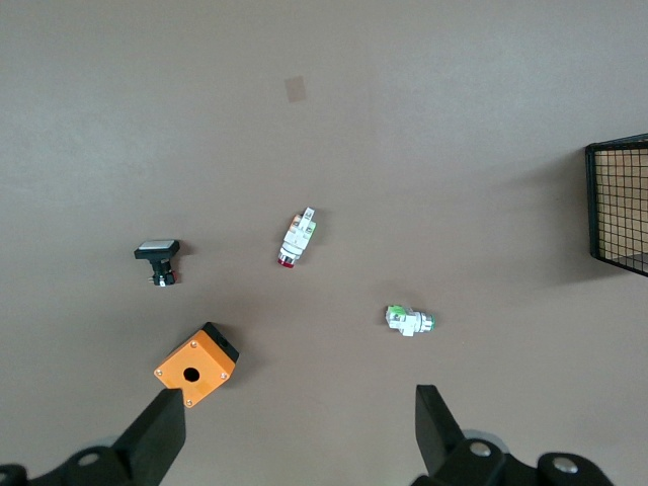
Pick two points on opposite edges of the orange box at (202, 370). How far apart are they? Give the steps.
True span ≈ 7.3 cm
Opposite edges: (181, 346), (217, 387)
Span in the image = √((217 - 181)² + (387 - 346)²) = 55 px
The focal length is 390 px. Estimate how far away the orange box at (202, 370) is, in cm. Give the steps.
Depth = focal length × true span / span in the image = 390 × 7.3 / 55 = 51.8 cm
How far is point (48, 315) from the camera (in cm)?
56.8
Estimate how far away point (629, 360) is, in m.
0.585
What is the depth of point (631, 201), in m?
0.477
